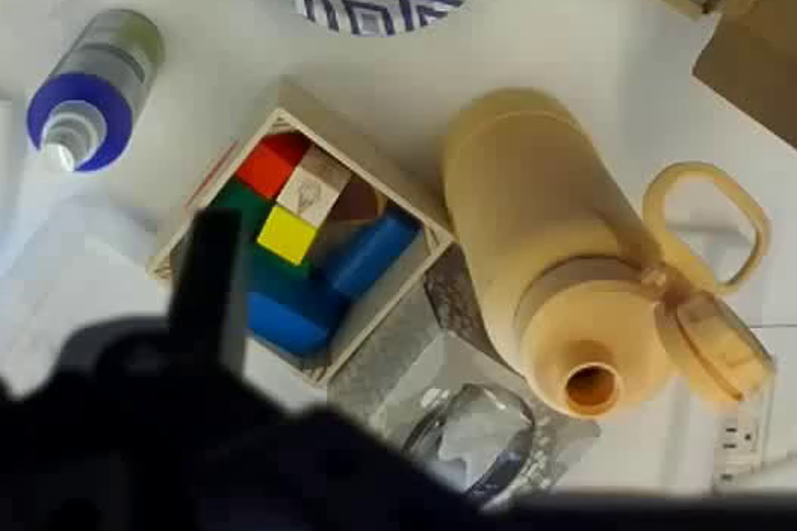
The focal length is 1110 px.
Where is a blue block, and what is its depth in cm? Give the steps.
Pixel: (350, 271)
Edges: (330, 289), (411, 219)
Span in pixels = sqrt((411 - 330)^2 + (289 - 219)^2) = 107 px
Actual span: about 6.8 cm
Depth = focal length * actual span / span in pixels = 1110 * 6.8 / 107 = 70.5 cm
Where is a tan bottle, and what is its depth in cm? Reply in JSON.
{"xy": [605, 313], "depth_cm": 51.3}
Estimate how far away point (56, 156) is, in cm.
50.8
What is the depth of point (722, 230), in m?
0.72
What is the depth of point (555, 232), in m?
0.54
